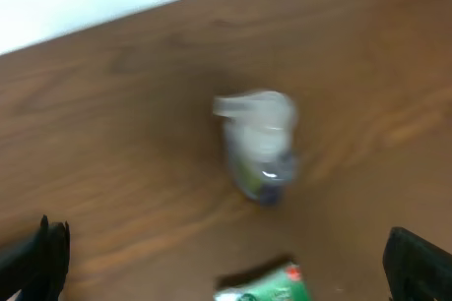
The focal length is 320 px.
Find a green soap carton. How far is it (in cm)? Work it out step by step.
Pixel: (273, 293)
Endpoints: (222, 287), (304, 287)
Apparent size = 304 - 222 = 82 px
Physical size ≈ 8.4 cm
Depth = focal length * physical size / apparent size = 320 * 8.4 / 82 = 32.8 cm
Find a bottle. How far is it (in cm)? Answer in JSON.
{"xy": [260, 111], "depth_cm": 23.8}
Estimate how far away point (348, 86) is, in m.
0.442
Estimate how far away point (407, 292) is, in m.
0.085
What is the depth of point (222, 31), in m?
0.481
